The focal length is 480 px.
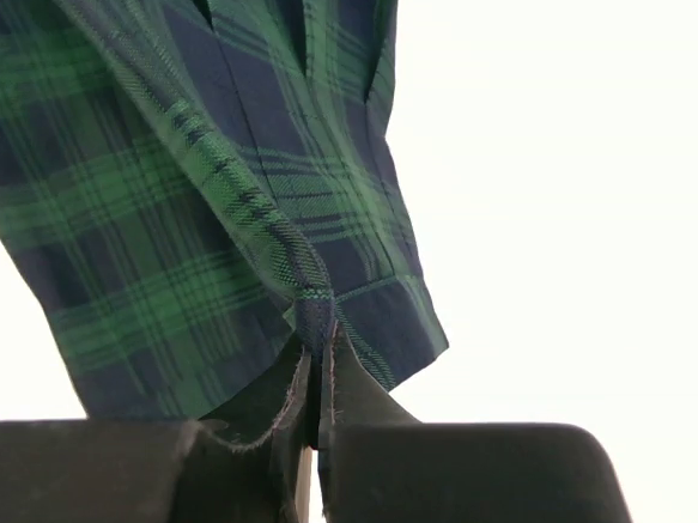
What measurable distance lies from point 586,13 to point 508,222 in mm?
173

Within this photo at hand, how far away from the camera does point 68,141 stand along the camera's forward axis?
8.36 inches

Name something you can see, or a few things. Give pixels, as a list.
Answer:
- plaid cloth (193, 188)

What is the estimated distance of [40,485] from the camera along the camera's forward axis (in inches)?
1.19

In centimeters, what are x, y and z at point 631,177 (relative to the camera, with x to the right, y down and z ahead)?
(21.9, -6.5, 37.0)

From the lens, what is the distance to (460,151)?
34.4 centimetres

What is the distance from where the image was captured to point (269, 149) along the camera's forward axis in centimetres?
21.3

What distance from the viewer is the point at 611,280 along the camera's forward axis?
0.364 metres

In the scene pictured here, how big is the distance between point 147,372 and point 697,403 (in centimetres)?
40.8

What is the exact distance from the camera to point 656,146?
37.4 centimetres

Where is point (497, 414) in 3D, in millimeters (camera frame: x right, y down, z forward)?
(108, 112, 343)

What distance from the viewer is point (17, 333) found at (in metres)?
0.284

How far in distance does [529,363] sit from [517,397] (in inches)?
1.06

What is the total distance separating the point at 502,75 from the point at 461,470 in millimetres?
369

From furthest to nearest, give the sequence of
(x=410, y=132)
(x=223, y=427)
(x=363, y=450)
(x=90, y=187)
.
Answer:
(x=410, y=132) → (x=90, y=187) → (x=223, y=427) → (x=363, y=450)

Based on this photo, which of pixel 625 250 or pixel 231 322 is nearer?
pixel 231 322

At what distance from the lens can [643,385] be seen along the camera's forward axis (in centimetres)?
36.6

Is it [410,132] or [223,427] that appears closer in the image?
[223,427]
